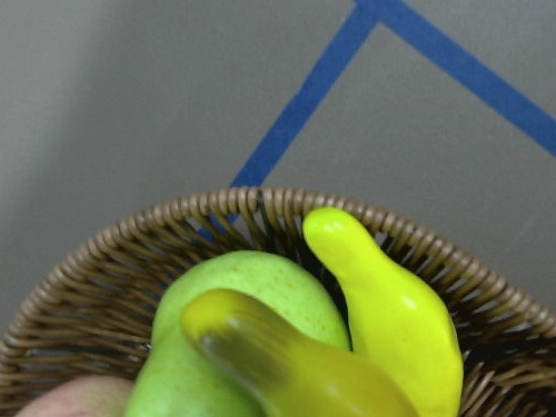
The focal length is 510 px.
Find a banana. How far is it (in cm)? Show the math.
Pixel: (401, 328)
Edges: (312, 210), (458, 407)
Apparent span = sqrt((458 - 312)^2 + (407 - 210)^2) = 245 px
Actual span ≈ 7.9 cm
Distance = focal length * actual span / apparent span = 510 * 7.9 / 245 = 16.4 cm
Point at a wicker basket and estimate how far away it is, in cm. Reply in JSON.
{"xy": [535, 369], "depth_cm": 18.2}
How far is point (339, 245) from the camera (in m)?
0.153
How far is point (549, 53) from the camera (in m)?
0.183
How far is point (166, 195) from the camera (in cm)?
21.0
